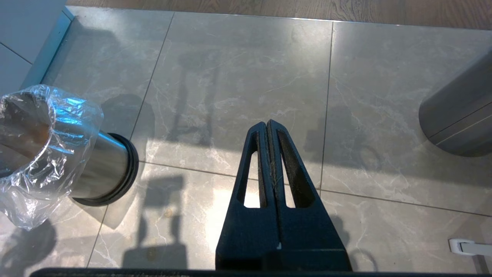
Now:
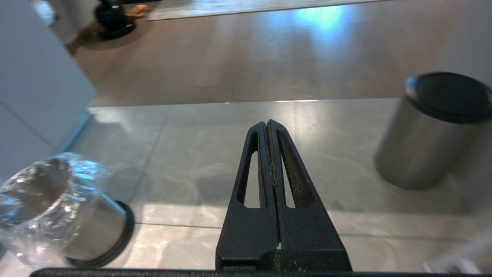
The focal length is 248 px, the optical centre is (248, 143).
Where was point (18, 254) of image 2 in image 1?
[6, 213]
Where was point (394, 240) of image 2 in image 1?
[423, 209]
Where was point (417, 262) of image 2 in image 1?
[444, 235]
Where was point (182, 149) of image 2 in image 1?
[189, 75]
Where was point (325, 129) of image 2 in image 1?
[367, 66]
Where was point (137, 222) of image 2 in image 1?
[141, 160]
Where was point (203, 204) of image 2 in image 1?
[214, 147]
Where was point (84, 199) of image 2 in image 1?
[74, 151]
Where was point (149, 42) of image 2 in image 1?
out of view
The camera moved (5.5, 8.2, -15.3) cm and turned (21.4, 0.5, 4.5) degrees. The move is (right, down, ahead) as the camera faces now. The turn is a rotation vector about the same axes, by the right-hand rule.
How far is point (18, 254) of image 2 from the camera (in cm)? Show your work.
In image 1: (6, 213)
Lens distortion: small
Corrected for the turn = (6, 213) rotated by (-21.4, -0.5, -4.5) degrees = (-43, 358)
Shift in y = 358 - 254 = 104 px
Pixels from centre = 358 - 143 = 215 px
Depth = (focal length × move down - pixels from centre × move ahead) / shift = (248 × 8.2 - 215 × (-15.3)) / 104 = (2033.6 - (-3289.5)) / 104 = 5323.1 / 104 = 51.2 cm
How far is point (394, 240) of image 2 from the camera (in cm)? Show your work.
In image 1: (423, 209)
Lens distortion: small
Corrected for the turn = (423, 209) rotated by (-21.4, -0.5, -4.5) degrees = (461, 306)
Shift in x = 461 - 394 = 67 px
Pixels from centre = 461 - 248 = 213 px
Depth = (focal length × move right - pixels from centre × move ahead) / shift = (248 × 5.5 - 213 × (-15.3)) / 67 = (1364 - (-3258.9)) / 67 = 4622.9 / 67 = 69.0 cm
